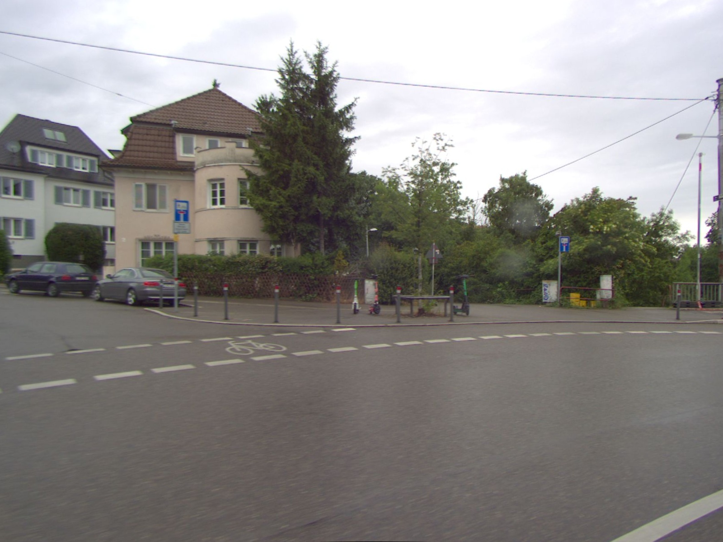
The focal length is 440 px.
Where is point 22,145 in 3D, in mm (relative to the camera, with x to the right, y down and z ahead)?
(-27047, -9649, 36554)

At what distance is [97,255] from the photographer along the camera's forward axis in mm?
36648

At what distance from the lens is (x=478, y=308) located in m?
16.0

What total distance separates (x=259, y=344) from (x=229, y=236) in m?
16.9

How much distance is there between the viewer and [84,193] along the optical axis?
126 feet

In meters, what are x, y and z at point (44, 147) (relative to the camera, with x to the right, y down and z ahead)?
(-25.67, -9.66, 37.01)

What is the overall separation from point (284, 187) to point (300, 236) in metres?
2.40

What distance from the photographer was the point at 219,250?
23.5 metres

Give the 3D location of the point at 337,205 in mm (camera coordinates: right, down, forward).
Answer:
(-1227, -3272, 23316)

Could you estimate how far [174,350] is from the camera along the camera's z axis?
7.19 m

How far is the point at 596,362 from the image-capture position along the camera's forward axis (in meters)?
6.92

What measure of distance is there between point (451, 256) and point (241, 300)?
15.9 m

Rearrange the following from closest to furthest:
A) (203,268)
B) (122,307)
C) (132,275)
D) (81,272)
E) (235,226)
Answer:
(122,307), (132,275), (81,272), (203,268), (235,226)

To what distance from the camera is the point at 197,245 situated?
24574 millimetres

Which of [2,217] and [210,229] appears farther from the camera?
[2,217]

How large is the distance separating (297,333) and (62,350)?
3844 millimetres

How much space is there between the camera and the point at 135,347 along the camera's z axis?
720 cm

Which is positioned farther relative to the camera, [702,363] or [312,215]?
[312,215]

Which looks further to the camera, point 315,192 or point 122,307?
point 315,192

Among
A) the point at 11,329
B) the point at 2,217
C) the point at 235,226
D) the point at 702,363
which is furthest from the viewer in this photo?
the point at 2,217

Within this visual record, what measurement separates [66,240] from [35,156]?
793cm

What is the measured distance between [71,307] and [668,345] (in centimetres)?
1523

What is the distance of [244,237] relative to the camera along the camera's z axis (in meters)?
24.0
